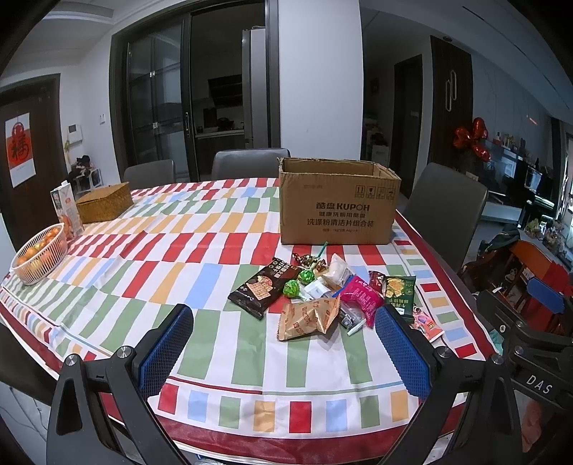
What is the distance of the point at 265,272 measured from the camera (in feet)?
1.172

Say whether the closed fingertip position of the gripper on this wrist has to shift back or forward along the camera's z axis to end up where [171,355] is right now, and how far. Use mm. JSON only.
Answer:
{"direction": "back", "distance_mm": 54}

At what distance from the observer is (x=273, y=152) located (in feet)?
3.126

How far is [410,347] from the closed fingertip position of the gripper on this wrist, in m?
0.080

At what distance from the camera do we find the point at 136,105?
4.525ft

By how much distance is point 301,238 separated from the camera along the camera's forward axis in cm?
44.3

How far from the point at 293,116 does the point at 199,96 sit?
2.748 metres

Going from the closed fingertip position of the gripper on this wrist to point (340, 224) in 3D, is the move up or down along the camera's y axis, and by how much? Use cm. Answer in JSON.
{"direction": "up", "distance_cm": 7.2}

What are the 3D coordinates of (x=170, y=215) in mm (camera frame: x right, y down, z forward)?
(-343, -86, 604)

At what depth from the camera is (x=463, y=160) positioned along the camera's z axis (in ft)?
6.290

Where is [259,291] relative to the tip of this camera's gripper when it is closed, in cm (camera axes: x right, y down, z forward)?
(-3.6, 3.6, 19.1)

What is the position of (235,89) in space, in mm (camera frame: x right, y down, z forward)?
(-794, -2537, 2921)

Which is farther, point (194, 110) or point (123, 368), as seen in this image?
point (194, 110)

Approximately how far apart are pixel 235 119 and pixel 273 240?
3.617m

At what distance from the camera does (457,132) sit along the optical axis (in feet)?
5.624

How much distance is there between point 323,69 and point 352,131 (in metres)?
0.512

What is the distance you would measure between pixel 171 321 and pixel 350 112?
5.463 feet

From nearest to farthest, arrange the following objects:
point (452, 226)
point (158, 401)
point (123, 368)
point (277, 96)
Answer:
point (123, 368), point (158, 401), point (452, 226), point (277, 96)

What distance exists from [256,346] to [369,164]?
464mm

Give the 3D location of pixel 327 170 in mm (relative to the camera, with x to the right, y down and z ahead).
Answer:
(104, -175, 501)

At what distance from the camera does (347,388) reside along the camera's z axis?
201 mm

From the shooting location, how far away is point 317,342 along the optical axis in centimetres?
26.0

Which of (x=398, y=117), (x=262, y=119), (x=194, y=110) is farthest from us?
(x=194, y=110)

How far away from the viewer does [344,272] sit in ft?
1.114

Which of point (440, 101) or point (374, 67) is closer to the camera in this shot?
point (440, 101)

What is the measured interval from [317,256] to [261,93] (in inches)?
60.11

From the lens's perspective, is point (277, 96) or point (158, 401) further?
point (277, 96)
